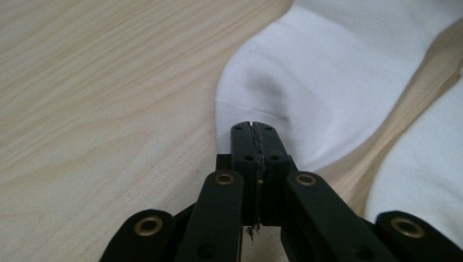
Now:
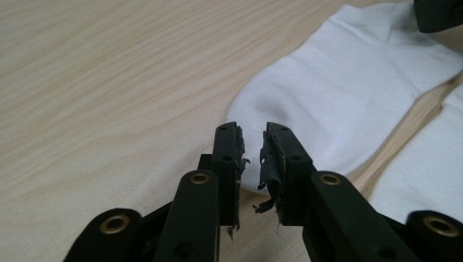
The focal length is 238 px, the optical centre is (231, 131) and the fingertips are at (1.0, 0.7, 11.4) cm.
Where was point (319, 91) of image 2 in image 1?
[314, 58]
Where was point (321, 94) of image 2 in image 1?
[317, 62]
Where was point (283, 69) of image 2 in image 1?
[272, 37]
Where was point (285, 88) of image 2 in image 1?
[278, 60]
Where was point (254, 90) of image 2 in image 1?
[243, 64]
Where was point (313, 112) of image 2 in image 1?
[312, 85]
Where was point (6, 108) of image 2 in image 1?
out of view
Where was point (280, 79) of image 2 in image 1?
[269, 49]
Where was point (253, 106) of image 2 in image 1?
[243, 84]
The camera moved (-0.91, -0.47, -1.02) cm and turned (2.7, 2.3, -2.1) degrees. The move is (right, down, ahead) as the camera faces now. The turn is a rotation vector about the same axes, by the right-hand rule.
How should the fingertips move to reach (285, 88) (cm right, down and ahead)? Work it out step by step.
In image 1: (278, 60)
Lens distortion: small
With the camera's turn undone = (278, 60) rotated by (-2.7, -2.3, 2.1) degrees = (270, 74)
Parallax in x = 270 - 285 = -15 px
Pixels from centre = 270 - 231 = 39 px
Depth = (focal length * move right - pixels from centre * move ahead) / parallax = (238 * (-0.91) - 39 * (-1.02)) / (-15) = (-216.58 - (-39.78)) / (-15) = -176.8 / (-15) = 11.8 cm
Right of the camera = (x - centre x) * depth / focal length = (285 - 231) * 11.8 / 238 = 2.7 cm
Down from the camera = (y - centre y) * depth / focal length = (88 - 131) * 11.8 / 238 = -2.1 cm
From the fingertips = (right, down, depth) - fingertips = (2.7, -2.1, 11.8) - (1.0, 0.7, 11.4) = (1.7, -2.8, 0.4) cm
If I closed now, would that point be between the fingertips? no
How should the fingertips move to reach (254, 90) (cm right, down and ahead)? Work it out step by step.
In image 1: (243, 64)
Lens distortion: small
With the camera's turn undone = (243, 64) rotated by (-2.7, -2.3, 2.1) degrees = (236, 76)
Parallax in x = 236 - 254 = -18 px
Pixels from centre = 236 - 231 = 5 px
Depth = (focal length * move right - pixels from centre * move ahead) / parallax = (238 * (-0.91) - 5 * (-1.02)) / (-18) = (-216.58 - (-5.1)) / (-18) = -211.48 / (-18) = 11.7 cm
Right of the camera = (x - centre x) * depth / focal length = (254 - 231) * 11.7 / 238 = 1.1 cm
Down from the camera = (y - centre y) * depth / focal length = (90 - 131) * 11.7 / 238 = -2.0 cm
From the fingertips = (right, down, depth) - fingertips = (1.1, -2.0, 11.7) - (1.0, 0.7, 11.4) = (0.1, -2.7, 0.3) cm
If I closed now, would that point be between the fingertips? no
